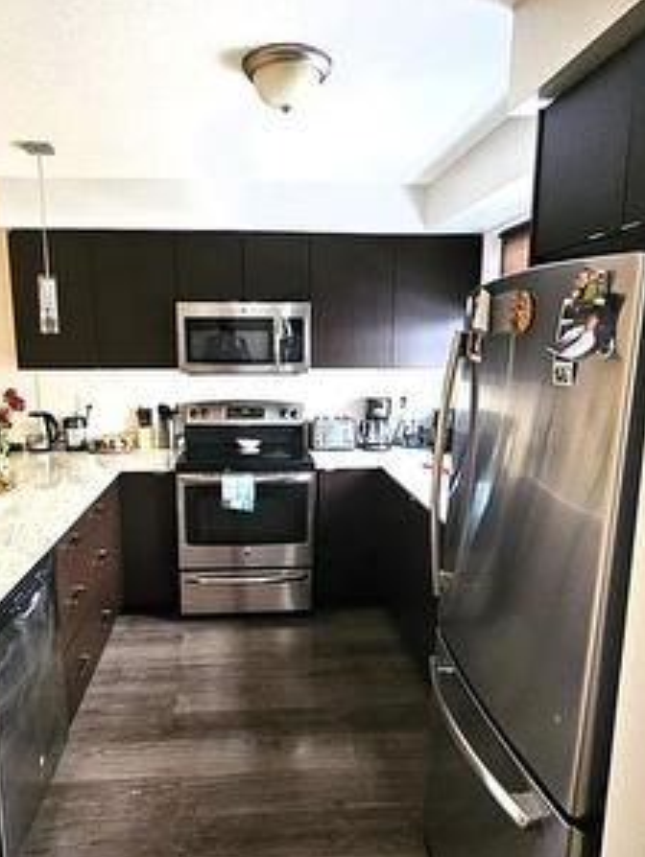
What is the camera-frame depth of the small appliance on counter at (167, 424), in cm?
368.8
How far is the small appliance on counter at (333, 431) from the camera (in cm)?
364.8
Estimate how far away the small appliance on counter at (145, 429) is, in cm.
372.3
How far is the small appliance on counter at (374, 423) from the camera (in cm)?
374.6
